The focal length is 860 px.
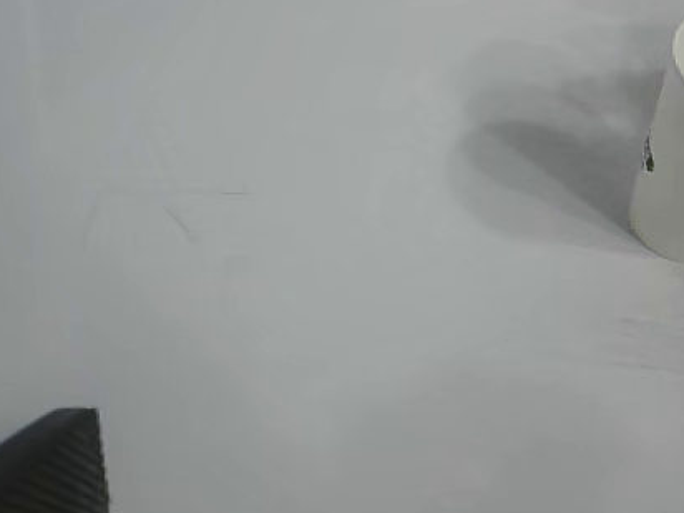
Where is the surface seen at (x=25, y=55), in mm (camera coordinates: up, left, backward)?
(123, 192, -547)

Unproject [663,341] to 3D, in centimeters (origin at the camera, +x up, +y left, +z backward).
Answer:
(-4.4, -16.5, -43.1)

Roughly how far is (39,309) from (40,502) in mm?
345

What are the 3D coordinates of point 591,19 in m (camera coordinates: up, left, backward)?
(0.170, -0.179, -0.606)

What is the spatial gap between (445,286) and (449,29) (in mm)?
222

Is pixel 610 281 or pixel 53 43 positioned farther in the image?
pixel 53 43

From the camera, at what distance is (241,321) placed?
0.432 m

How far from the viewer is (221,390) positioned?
408 mm

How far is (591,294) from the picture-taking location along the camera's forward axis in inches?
17.64

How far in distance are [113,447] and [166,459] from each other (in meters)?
0.024

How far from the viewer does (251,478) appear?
38.1 cm

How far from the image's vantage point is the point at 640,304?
445 mm

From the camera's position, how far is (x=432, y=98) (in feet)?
1.776

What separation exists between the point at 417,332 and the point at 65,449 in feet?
1.074

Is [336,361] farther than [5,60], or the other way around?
[5,60]

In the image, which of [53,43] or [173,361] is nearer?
[173,361]

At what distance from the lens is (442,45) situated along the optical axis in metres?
0.575

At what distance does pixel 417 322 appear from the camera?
434 mm

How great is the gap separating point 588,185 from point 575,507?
7.97 inches

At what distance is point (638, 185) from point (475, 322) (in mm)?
122

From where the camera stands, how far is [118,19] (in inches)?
22.57
